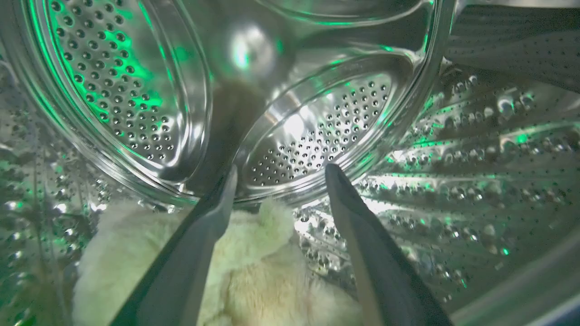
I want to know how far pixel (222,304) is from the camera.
about 15.2 centimeters
